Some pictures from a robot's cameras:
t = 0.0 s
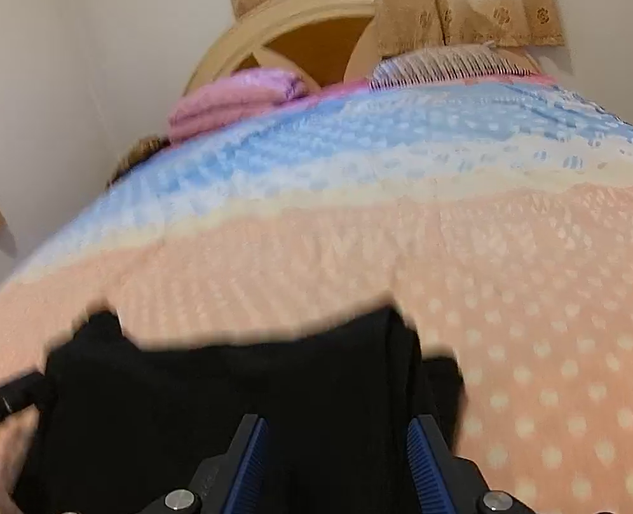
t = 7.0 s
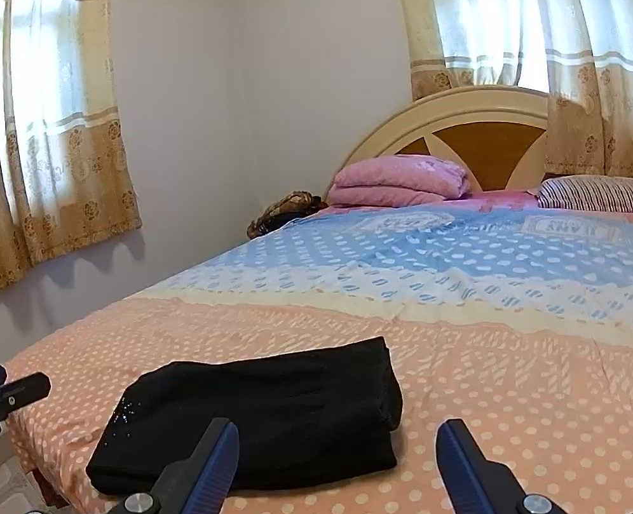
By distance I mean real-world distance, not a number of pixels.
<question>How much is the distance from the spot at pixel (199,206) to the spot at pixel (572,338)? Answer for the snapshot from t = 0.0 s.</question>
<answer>about 0.60 metres</answer>
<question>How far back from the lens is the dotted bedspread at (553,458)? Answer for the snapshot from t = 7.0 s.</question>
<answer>about 0.22 metres</answer>
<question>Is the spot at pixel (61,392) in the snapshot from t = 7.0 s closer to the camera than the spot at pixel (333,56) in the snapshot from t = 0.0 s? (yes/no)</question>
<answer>yes</answer>
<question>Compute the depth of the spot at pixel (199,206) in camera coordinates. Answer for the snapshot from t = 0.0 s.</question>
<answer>about 0.65 metres</answer>
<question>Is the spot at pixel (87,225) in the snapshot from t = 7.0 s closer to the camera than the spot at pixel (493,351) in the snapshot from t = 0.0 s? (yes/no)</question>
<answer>no</answer>
